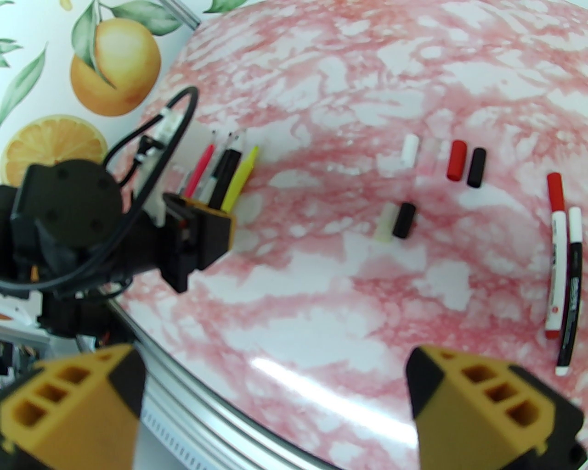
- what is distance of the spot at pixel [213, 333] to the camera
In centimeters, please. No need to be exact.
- Around 33 cm
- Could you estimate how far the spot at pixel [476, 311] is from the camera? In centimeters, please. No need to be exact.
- Around 20 cm
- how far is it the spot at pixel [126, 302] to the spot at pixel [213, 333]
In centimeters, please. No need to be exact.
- Around 21 cm
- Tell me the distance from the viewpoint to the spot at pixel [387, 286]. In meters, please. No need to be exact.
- Around 0.25 m
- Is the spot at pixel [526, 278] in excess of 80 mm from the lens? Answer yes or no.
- Yes
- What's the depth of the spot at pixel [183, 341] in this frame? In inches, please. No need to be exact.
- Around 14 in
